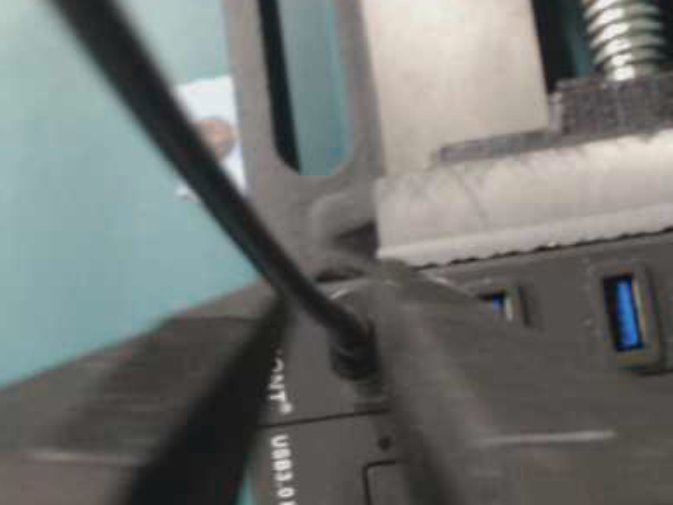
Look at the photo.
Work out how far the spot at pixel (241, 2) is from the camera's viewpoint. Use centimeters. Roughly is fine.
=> 25 centimeters.
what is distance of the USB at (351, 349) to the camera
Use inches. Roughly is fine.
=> 7 inches.
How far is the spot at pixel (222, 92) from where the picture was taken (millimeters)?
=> 257 millimeters.
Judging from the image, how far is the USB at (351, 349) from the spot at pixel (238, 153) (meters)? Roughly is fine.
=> 0.09 meters.
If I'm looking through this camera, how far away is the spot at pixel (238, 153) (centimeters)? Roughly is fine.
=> 25 centimeters.
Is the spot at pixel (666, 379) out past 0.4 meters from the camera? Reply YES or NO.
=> NO.
